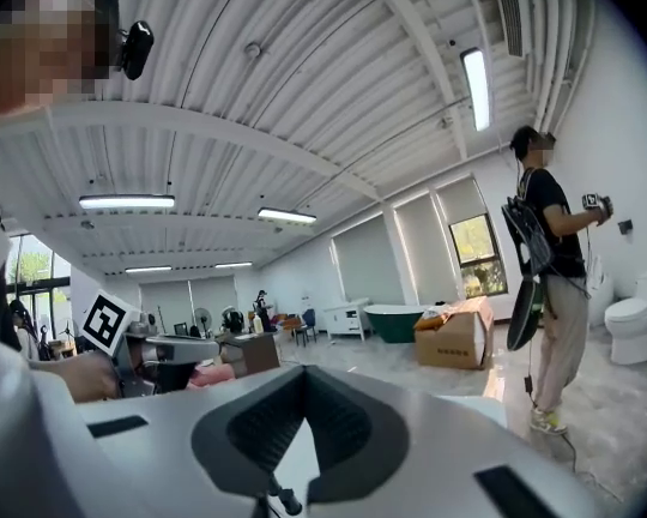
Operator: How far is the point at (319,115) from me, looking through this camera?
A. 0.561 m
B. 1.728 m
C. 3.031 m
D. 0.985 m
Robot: B
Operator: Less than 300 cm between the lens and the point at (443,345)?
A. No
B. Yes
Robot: B
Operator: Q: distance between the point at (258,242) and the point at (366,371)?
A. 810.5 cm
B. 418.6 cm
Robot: B
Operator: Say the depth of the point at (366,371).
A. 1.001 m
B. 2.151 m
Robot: B
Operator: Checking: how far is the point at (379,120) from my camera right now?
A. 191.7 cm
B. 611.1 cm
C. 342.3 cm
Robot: A
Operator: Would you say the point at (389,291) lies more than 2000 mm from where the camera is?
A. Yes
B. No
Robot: A
